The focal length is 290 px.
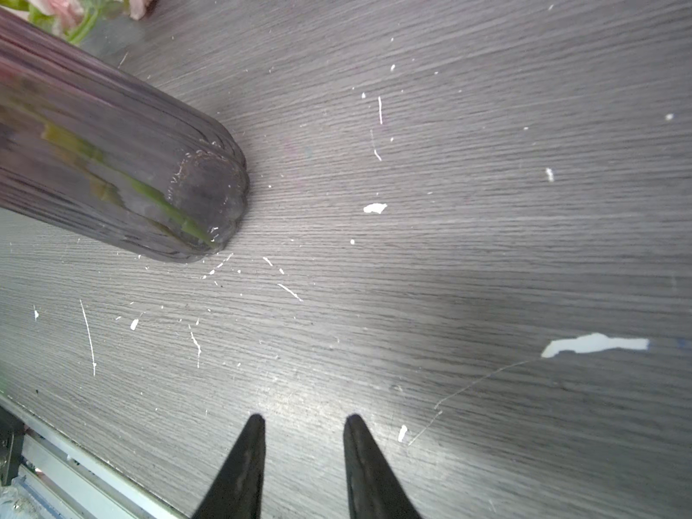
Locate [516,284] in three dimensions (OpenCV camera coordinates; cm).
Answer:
(7.8, 1.1, 14.8)

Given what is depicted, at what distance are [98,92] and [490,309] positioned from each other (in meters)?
0.216

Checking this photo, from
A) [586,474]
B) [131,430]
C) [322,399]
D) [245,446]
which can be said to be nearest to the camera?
[245,446]

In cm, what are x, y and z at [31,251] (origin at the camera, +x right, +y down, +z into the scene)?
(-40.2, -1.0, 31.9)

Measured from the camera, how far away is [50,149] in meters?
0.120

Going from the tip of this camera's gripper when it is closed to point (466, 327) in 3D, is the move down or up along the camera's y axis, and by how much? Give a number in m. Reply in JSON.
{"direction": "up", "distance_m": 0.020}

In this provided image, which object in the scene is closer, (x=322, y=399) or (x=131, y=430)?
(x=322, y=399)

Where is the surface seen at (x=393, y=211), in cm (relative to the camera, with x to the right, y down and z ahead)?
(2.5, -2.5, 17.1)

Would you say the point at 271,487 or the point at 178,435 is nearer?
the point at 271,487

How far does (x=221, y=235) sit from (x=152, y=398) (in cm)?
14.3

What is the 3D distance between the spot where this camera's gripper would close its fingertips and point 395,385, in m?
0.078

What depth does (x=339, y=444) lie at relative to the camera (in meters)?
0.165

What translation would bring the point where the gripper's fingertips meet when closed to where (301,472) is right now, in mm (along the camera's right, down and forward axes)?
(-13, 68, 78)

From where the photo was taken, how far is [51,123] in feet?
0.386

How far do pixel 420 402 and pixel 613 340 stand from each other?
0.082 m

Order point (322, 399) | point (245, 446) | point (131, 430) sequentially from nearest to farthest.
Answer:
point (245, 446) → point (322, 399) → point (131, 430)

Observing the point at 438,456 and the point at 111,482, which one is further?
the point at 111,482

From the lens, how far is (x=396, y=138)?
0.176 m

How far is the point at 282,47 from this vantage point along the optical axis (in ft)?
0.701

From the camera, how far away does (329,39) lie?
200 millimetres

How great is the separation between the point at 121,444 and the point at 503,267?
0.315m

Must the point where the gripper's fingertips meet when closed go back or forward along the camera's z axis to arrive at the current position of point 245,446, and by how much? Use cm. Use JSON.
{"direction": "back", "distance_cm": 2.1}

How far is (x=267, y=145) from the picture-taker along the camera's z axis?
20.8 cm

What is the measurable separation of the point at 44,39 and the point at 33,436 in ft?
1.249

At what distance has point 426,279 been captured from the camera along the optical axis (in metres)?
0.161

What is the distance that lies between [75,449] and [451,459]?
1.111ft

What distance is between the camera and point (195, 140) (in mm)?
166
